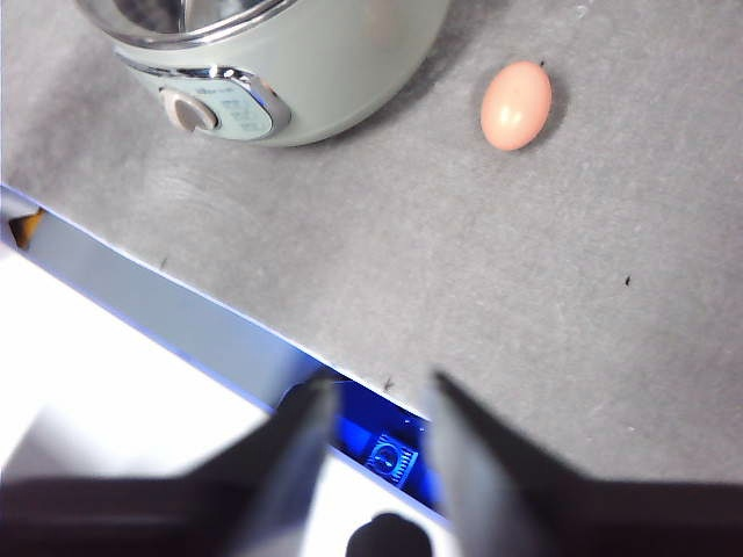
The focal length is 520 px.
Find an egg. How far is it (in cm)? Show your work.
Location: (517, 99)
Edges: (516, 63), (516, 149)
Apparent size = 149 − 63 = 86 px
Physical size ≈ 5.4 cm
Distance = focal length × physical size ÷ apparent size = 520 × 5.4 ÷ 86 = 32.7 cm
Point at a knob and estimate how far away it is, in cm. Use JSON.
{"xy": [187, 113], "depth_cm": 34.2}
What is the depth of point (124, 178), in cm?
47.3
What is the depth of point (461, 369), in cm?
33.6
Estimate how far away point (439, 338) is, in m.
0.345
